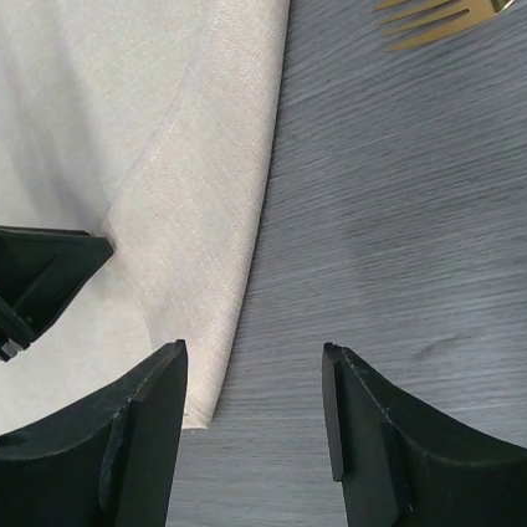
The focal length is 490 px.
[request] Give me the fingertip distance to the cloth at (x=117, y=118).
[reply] Approximately 215 mm
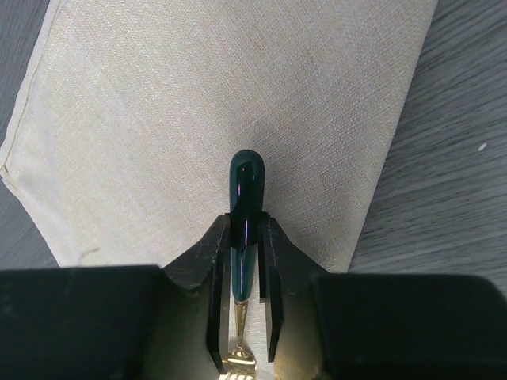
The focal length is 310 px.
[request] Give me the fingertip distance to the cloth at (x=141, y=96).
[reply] Approximately 92 mm
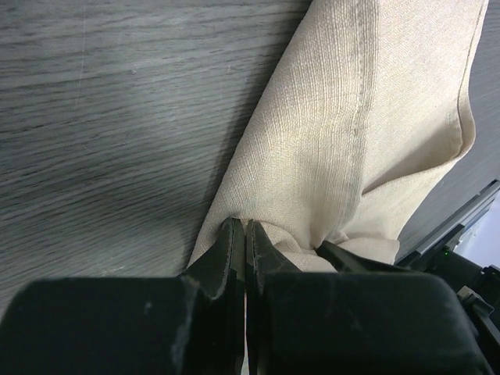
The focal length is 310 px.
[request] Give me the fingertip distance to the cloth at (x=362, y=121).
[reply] Approximately 87 mm
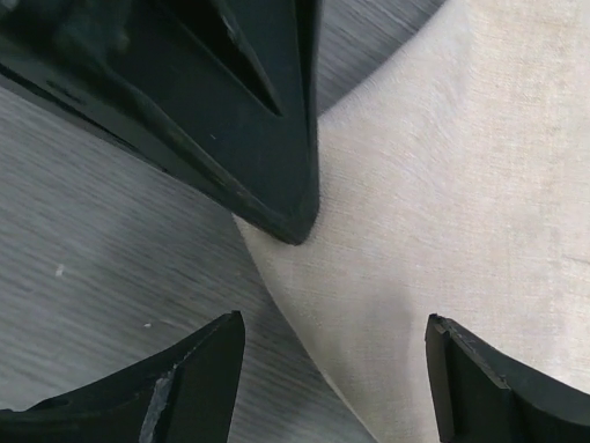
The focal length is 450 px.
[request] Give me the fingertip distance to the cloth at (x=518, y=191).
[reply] Approximately 116 mm
